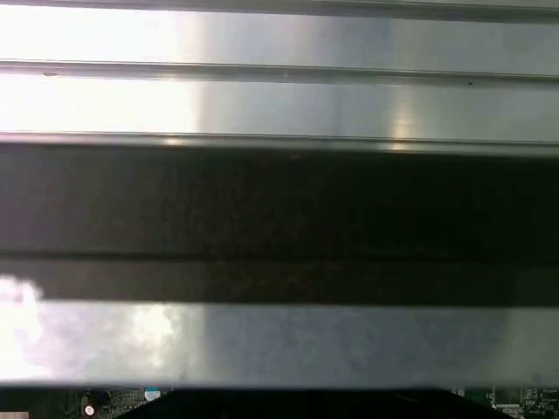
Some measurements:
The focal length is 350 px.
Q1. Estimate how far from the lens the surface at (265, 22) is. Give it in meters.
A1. 0.198

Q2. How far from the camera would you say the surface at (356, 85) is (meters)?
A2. 0.200

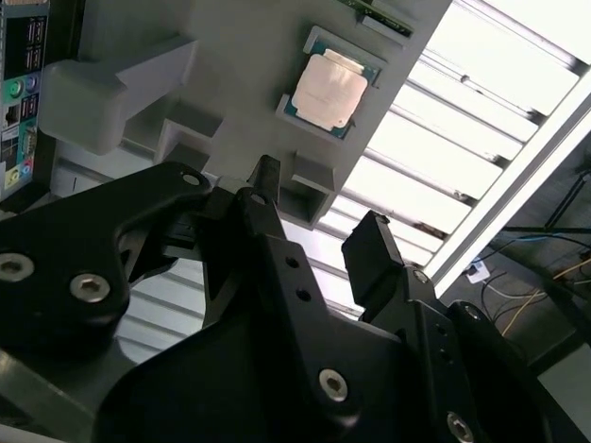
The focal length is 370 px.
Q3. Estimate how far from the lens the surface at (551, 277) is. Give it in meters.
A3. 1.360

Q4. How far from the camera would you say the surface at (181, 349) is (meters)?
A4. 0.066

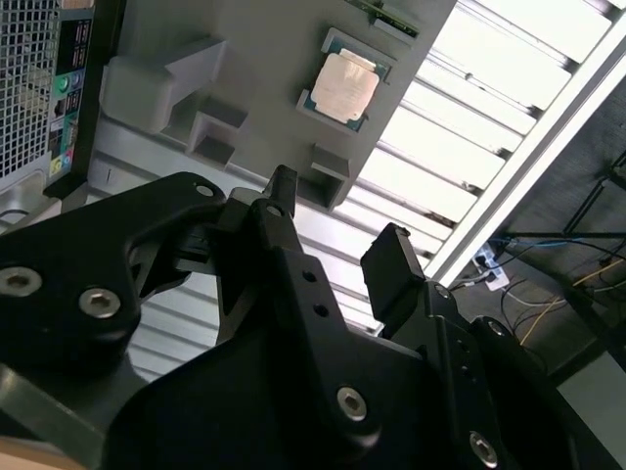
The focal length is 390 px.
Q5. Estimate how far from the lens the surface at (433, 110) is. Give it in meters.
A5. 0.319

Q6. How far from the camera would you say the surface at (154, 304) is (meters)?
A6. 0.441

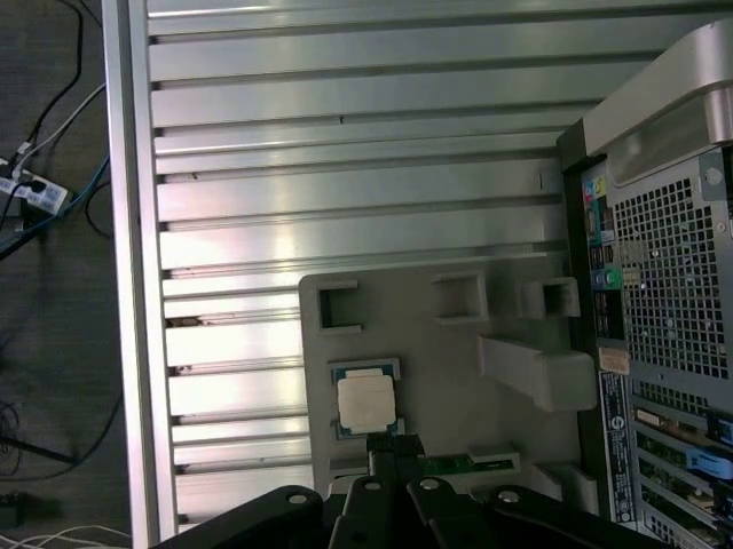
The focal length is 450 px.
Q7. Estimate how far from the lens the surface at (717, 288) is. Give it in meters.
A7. 0.237

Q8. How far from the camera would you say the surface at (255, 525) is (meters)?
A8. 0.095

